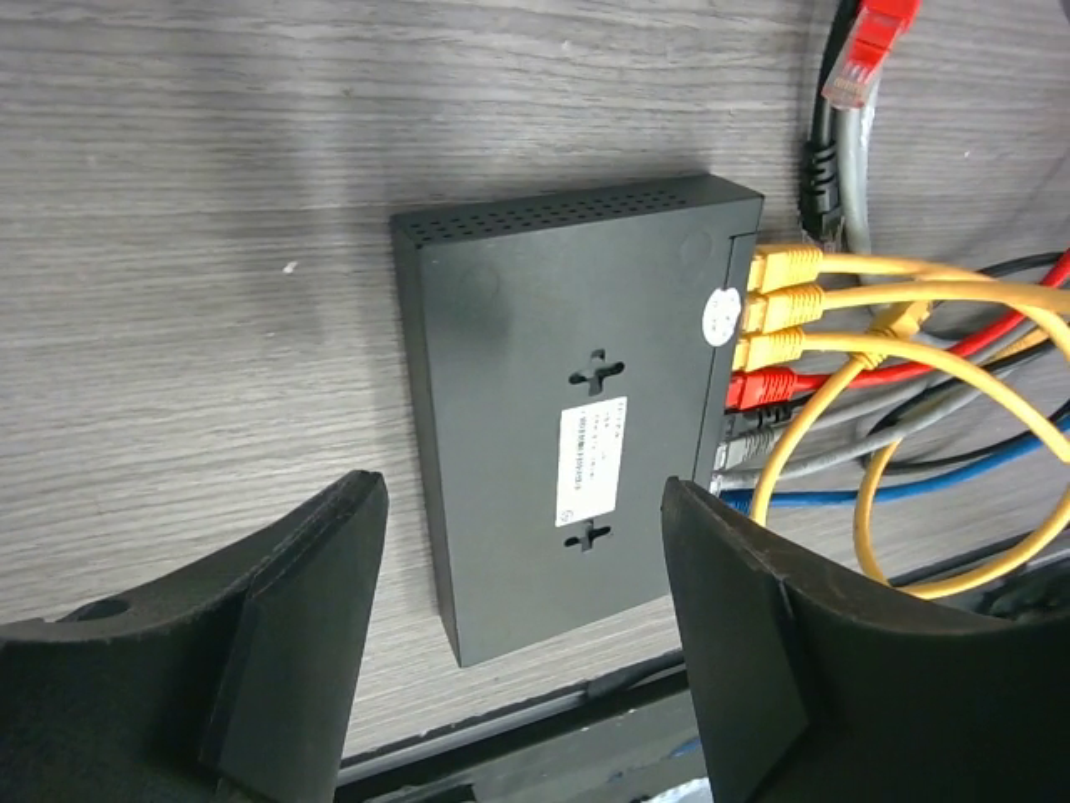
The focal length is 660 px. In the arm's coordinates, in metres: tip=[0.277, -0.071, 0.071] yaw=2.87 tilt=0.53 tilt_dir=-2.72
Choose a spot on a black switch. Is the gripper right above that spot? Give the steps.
Black switch: pixel (569, 402)
Spot straight below the gripper: (469, 410)
Error right in the picture ≈ 0.029 m
Error up in the picture ≈ -0.005 m
Picture right, in the arm's axes = (cos(yaw), sin(yaw)) = (cos(2.87), sin(2.87)) = (-0.963, 0.268)
Picture up, in the arm's axes = (-sin(yaw), cos(yaw)) = (-0.268, -0.963)
Move = error right * picture right + error up * picture up = 0.029 * (-0.963, 0.268) + (-0.005) * (-0.268, -0.963) = (-0.027, 0.013) m
Target = tip + move = (0.277, -0.071) + (-0.027, 0.013) = (0.250, -0.058) m
Length of the move = sqrt((-0.027)^2 + 0.013^2) = 0.030 m
Lined up (within 0.02 m)? 0.030 >= 0.02, so no
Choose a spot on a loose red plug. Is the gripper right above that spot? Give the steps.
Loose red plug: pixel (870, 40)
Spot straight below the gripper: (469, 410)
Error right in the picture ≈ 0.114 m
Error up in the picture ≈ 0.086 m
Picture right, in the arm's axes = (cos(yaw), sin(yaw)) = (cos(2.87), sin(2.87)) = (-0.963, 0.268)
Picture up, in the arm's axes = (-sin(yaw), cos(yaw)) = (-0.268, -0.963)
Move = error right * picture right + error up * picture up = 0.114 * (-0.963, 0.268) + 0.086 * (-0.268, -0.963) = (-0.133, -0.052) m
Target = tip + move = (0.277, -0.071) + (-0.133, -0.052) = (0.144, -0.123) m
Length of the move = sqrt((-0.133)^2 + (-0.052)^2) = 0.143 m
Lined up (within 0.02 m)? 0.143 >= 0.02, so no
